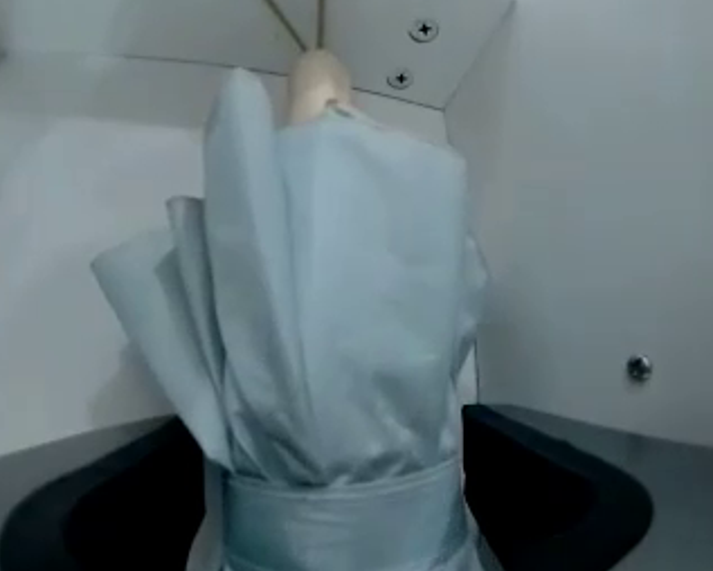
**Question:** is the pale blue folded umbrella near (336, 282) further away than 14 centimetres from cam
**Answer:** nope

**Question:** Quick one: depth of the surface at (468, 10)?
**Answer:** 12.8 centimetres

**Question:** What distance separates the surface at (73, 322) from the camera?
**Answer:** 10.6 centimetres

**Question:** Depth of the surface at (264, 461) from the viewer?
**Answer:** 7.5 centimetres

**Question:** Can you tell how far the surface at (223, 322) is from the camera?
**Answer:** 7.5 centimetres

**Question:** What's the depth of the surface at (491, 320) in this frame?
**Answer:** 14.5 centimetres

